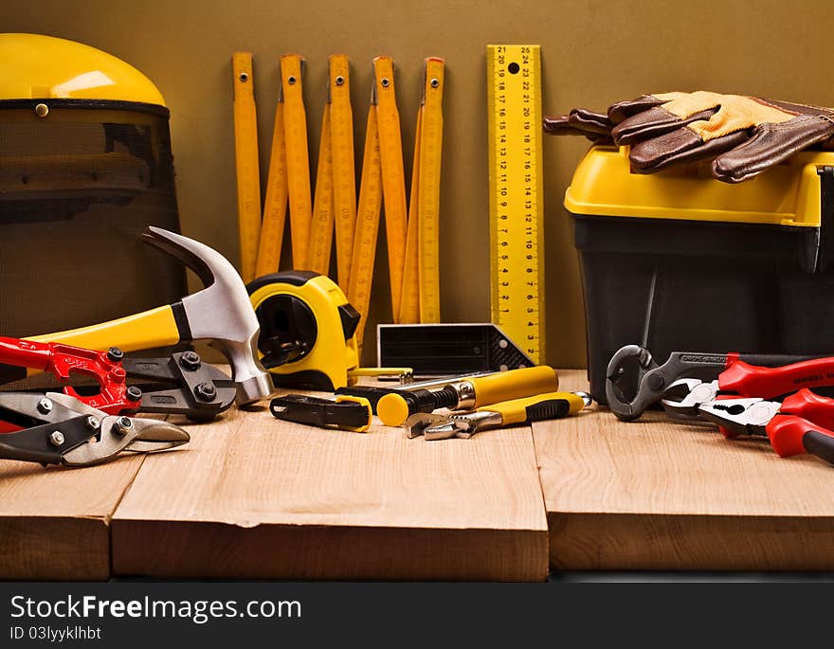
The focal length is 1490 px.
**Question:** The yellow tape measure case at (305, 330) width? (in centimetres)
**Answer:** 7.3

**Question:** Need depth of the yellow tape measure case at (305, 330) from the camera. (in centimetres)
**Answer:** 106.5

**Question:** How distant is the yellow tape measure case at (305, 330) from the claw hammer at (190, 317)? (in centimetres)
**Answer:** 9.0

